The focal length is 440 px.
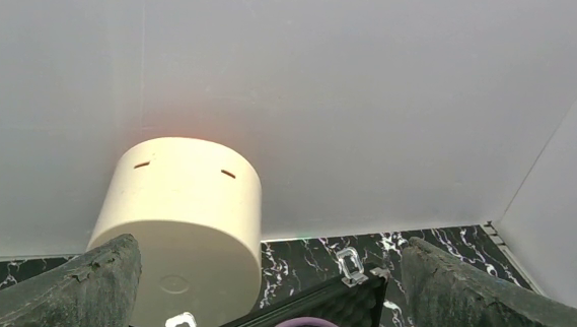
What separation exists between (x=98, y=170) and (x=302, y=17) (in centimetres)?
38.2

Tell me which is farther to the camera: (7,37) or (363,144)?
(363,144)

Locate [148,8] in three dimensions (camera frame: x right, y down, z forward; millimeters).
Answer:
(-177, -194, 561)

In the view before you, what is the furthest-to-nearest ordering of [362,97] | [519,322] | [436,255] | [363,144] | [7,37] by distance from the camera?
[363,144] → [362,97] → [7,37] → [436,255] → [519,322]

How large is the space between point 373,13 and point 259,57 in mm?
175

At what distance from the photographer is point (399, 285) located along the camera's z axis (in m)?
0.801

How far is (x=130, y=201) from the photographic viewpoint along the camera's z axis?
51.8cm

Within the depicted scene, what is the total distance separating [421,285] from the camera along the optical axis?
0.128m

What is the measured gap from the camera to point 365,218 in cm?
89.9

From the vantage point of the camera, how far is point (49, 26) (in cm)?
54.2

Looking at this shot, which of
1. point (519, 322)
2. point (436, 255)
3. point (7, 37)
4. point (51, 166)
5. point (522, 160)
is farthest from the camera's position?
point (522, 160)

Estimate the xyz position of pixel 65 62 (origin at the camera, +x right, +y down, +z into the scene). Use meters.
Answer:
(-0.291, -0.131, 0.571)

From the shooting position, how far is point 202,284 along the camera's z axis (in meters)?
0.560

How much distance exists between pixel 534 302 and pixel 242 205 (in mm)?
500

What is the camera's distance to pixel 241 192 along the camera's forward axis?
0.589m

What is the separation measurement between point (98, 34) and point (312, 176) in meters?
0.413

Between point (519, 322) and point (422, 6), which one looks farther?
point (422, 6)

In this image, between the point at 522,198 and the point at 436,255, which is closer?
the point at 436,255

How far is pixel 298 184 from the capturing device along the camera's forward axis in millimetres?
797

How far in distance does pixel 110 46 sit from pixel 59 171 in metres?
0.217

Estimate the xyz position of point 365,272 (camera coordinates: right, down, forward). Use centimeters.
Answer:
(8.7, 12.3, 48.9)

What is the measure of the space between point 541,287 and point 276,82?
0.689 m

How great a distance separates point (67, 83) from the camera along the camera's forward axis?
586 mm
